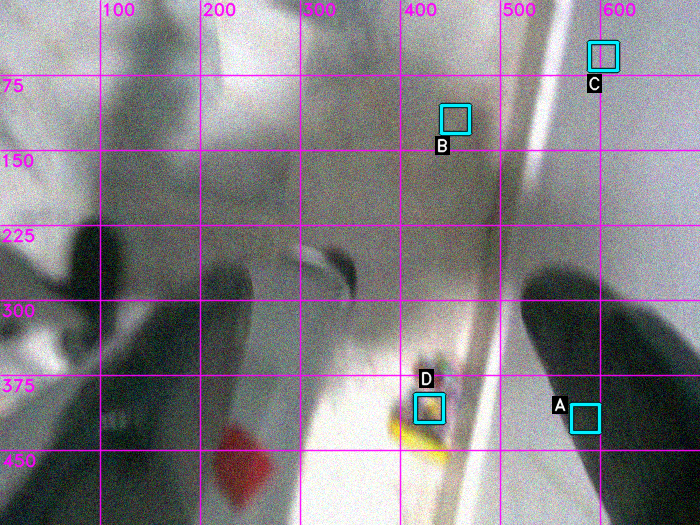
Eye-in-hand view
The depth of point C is 42.2 cm.
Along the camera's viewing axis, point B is 61.2 cm out.
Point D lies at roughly 61.4 cm from the camera.
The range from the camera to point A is 7.8 cm.
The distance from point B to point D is 40.1 cm.
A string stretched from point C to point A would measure 45.6 cm.
